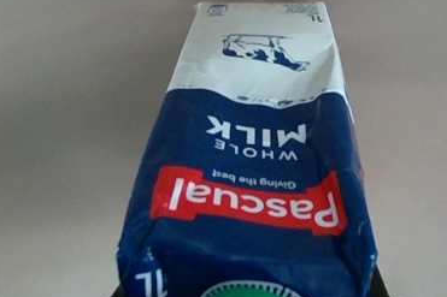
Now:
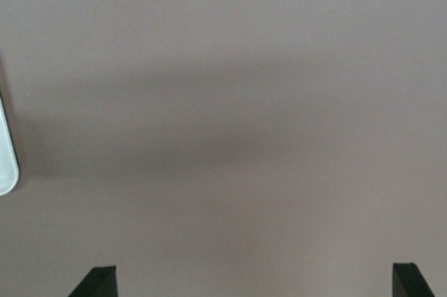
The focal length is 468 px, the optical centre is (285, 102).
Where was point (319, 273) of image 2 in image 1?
hidden
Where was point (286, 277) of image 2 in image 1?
out of view
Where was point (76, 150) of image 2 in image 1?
out of view
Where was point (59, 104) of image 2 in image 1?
out of view
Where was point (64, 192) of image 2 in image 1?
out of view
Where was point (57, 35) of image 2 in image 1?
out of view
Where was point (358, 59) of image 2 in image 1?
out of view
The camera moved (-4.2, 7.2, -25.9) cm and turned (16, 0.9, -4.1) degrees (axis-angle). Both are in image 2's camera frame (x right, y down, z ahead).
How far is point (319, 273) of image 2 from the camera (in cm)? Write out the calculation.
Match in image 1: hidden, so can't triangulate
Depth ~ 65.9 cm
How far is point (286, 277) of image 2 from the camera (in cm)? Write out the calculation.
Match in image 1: out of view, so can't triangulate
Depth ~ 66.3 cm
